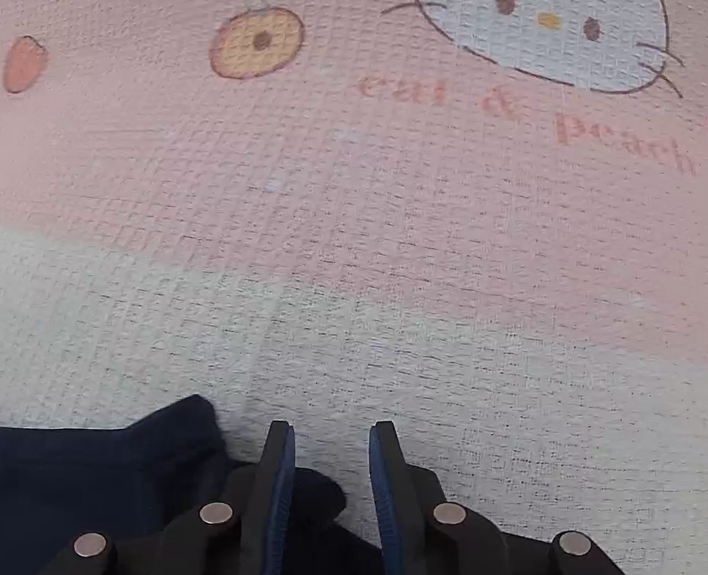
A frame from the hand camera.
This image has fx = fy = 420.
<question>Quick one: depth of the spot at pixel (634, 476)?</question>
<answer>Around 5.9 inches.</answer>
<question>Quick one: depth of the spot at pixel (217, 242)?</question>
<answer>Around 8.8 inches.</answer>
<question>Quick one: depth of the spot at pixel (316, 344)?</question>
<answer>Around 7.5 inches.</answer>
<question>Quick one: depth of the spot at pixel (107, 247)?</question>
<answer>Around 9.0 inches.</answer>
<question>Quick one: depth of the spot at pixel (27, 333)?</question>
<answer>Around 7.9 inches.</answer>
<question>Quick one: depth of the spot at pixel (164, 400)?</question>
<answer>Around 7.0 inches.</answer>
